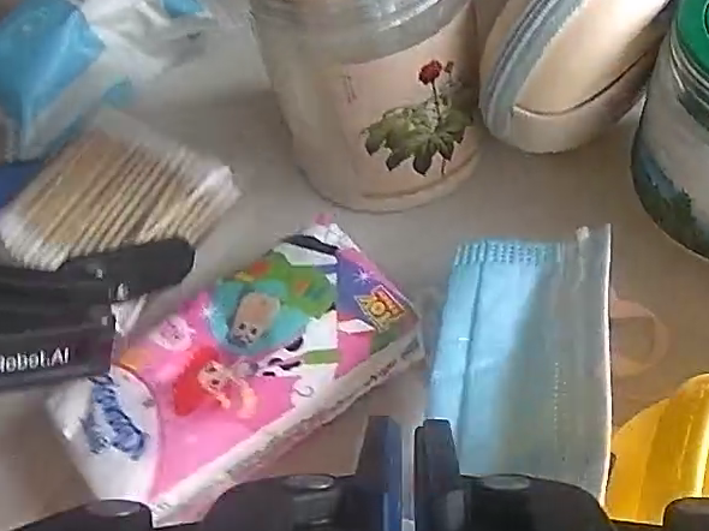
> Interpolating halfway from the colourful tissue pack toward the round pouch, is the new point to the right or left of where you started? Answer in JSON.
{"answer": "right"}
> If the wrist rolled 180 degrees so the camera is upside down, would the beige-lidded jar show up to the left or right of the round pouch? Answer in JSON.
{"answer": "right"}
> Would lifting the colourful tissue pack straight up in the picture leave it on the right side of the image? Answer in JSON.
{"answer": "no"}
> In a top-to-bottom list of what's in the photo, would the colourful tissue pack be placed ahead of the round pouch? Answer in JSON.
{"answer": "no"}
